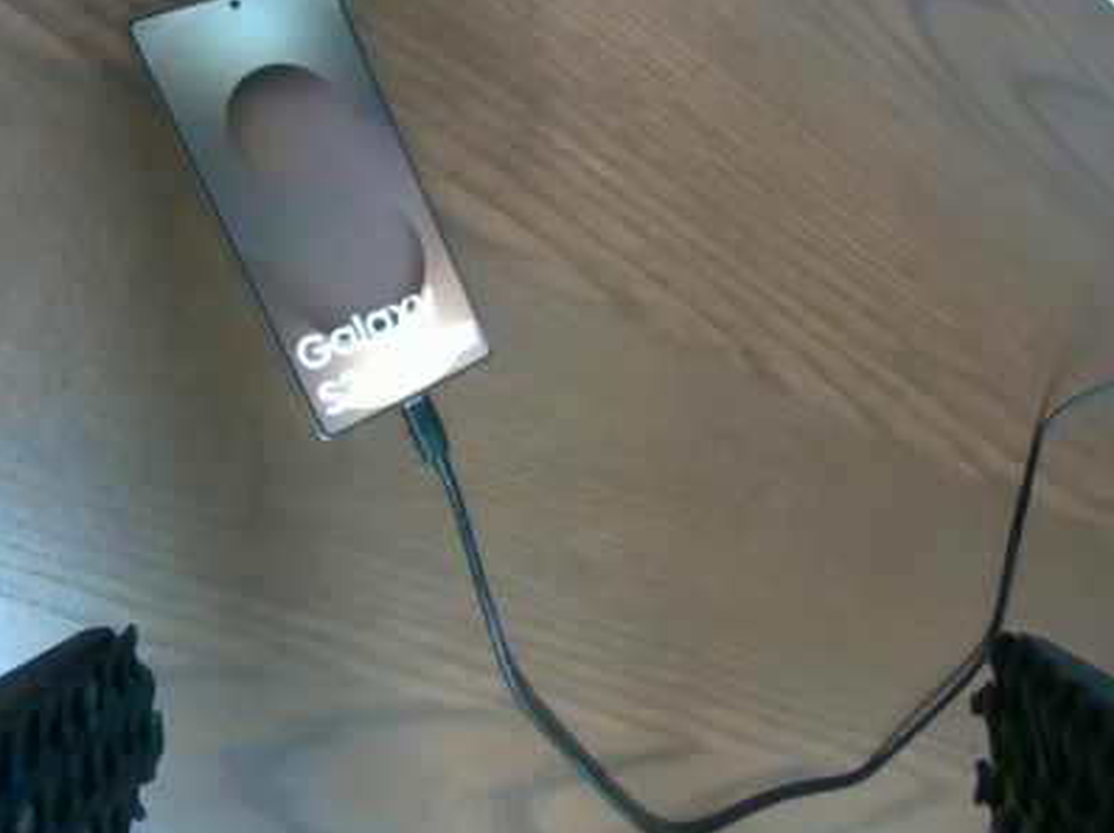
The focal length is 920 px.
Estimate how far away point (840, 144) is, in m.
0.492
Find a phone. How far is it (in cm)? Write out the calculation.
Pixel: (256, 65)
Endpoints: (224, 233), (406, 152)
Size in the image = √((406 − 224)² + (233 − 152)²) = 199 px
True size ≈ 7.5 cm
Depth = focal length × true size ÷ size in the image = 920 × 7.5 ÷ 199 = 34.7 cm
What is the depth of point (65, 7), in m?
0.305
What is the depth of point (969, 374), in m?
0.548
